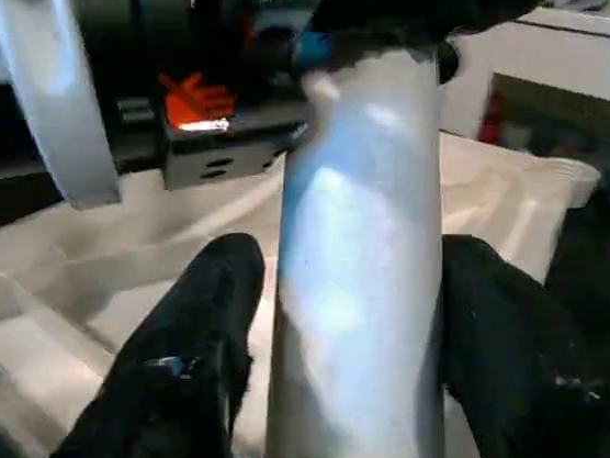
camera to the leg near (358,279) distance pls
approximately 88 mm

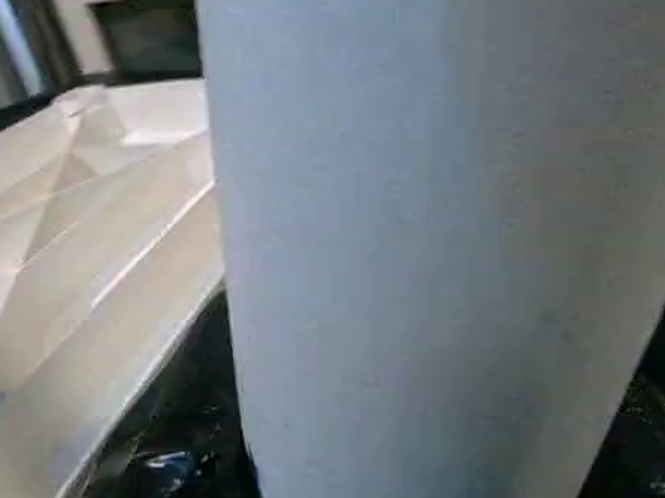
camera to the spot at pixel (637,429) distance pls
approximately 72 mm

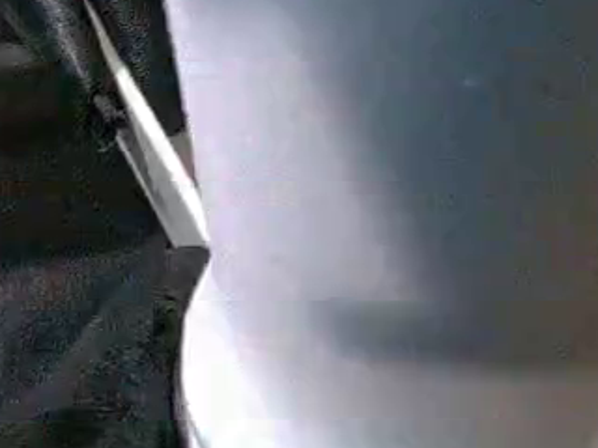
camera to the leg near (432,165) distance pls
approximately 45 mm

